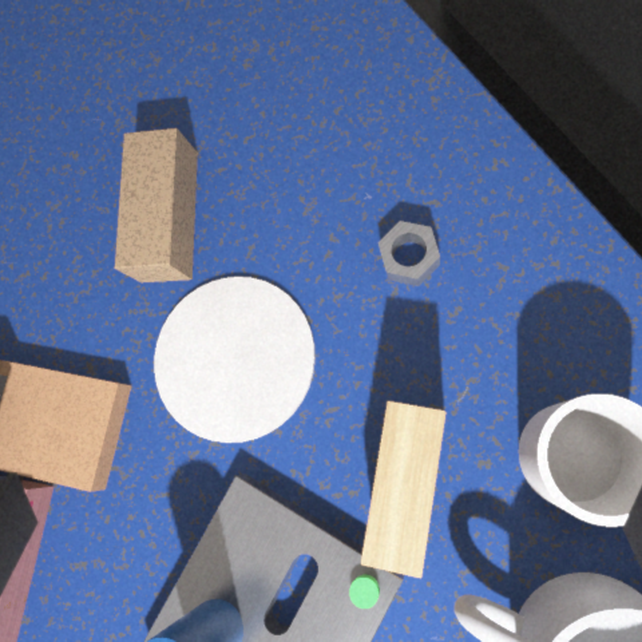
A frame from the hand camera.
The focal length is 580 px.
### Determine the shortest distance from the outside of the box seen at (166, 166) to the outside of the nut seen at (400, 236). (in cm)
12.2 centimetres.

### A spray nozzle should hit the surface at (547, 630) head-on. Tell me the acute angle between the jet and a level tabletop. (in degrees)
0 deg.

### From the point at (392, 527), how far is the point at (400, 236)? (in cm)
16.3 centimetres.

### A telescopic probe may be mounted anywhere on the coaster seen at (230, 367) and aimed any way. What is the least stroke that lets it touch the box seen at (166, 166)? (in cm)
0.9 centimetres.

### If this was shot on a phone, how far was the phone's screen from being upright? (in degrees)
74 deg.

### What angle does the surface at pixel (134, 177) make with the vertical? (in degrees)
90 deg.

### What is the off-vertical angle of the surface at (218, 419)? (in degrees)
90 deg.

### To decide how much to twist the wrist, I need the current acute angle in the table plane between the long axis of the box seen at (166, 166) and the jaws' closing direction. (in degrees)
89 deg.

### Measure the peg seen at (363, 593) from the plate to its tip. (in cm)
0.7 centimetres.

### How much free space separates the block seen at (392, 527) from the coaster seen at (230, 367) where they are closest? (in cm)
5.4 centimetres.

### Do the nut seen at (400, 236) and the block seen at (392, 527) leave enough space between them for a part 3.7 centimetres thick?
Yep.

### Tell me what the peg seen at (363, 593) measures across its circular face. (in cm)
1.5 centimetres.

